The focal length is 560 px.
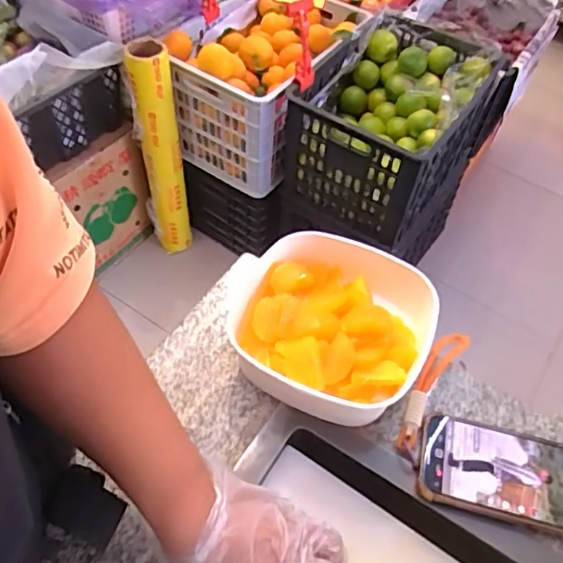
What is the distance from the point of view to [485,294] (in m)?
1.636

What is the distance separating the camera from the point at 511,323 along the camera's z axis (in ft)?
5.168

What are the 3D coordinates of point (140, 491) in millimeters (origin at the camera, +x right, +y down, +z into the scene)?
(-90, 134, 355)

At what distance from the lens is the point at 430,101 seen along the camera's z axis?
1.339 metres

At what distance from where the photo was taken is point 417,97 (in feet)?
4.487

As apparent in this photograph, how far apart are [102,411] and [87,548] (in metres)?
0.142

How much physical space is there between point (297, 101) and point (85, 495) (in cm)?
105.4

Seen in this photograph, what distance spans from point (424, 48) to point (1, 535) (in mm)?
1461

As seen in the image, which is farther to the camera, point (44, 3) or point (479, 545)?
point (44, 3)

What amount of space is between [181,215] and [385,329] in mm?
1262

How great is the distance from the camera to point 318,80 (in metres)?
1.369

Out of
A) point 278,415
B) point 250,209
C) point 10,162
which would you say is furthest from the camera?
point 250,209

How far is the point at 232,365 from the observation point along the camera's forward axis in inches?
20.87

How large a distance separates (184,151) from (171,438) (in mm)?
1297

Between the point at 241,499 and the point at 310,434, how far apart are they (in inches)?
4.87

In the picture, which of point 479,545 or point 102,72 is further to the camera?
point 102,72

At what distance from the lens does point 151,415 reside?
361 mm

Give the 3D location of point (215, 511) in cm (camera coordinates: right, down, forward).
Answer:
(-4.2, 14.8, 35.7)

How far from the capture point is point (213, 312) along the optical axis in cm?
55.8

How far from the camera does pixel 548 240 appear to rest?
1.723 metres

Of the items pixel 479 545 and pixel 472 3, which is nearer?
pixel 479 545

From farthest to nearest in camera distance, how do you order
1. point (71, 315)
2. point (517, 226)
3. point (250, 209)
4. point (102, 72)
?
point (517, 226) > point (250, 209) > point (102, 72) > point (71, 315)

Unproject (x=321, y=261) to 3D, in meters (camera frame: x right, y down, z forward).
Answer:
(0.042, -0.021, 0.575)
